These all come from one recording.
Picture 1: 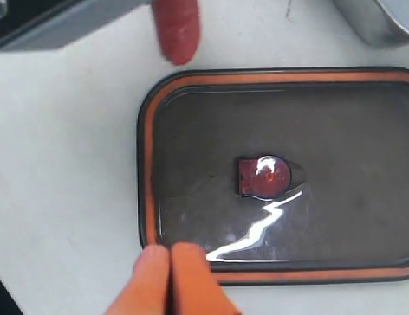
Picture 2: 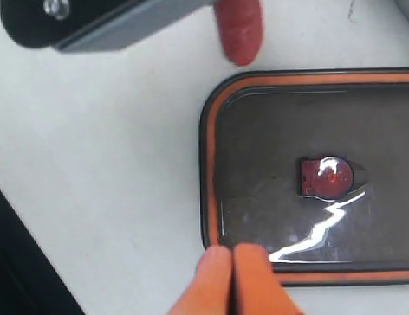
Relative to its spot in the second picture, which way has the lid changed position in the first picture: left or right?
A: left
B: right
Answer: A: left
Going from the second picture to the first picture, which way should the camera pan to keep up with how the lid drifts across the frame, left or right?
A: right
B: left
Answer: B: left
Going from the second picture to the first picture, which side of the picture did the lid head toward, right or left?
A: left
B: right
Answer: A: left
